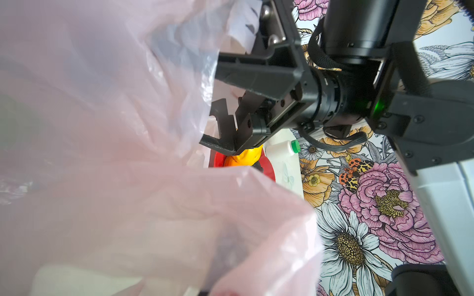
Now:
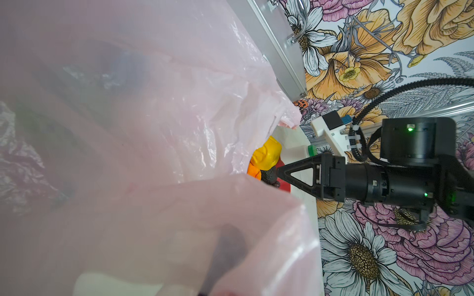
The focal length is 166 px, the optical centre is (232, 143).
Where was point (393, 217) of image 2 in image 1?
[374, 205]
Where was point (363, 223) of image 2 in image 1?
[348, 212]
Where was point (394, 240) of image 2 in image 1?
[376, 226]
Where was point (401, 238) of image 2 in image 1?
[383, 224]
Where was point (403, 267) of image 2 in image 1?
[385, 250]
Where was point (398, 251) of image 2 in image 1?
[380, 236]
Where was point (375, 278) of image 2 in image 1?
[361, 264]
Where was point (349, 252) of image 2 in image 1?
[337, 241]
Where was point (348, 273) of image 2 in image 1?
[336, 262]
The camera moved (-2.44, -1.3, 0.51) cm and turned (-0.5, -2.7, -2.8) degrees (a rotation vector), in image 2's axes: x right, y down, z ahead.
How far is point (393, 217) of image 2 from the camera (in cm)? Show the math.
In image 1: (374, 205)
Lens distortion: small
Without the rotation = (374, 205) rotated by (0.5, 2.7, 2.8) degrees = (384, 213)
Shift in x = 384 - 393 = -9 px, too small to triangulate
Estimated depth ~ 63.4 cm
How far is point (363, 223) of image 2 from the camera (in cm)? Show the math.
In image 1: (348, 212)
Lens distortion: small, but non-square pixels can throw off triangulation
Estimated depth ~ 67.9 cm
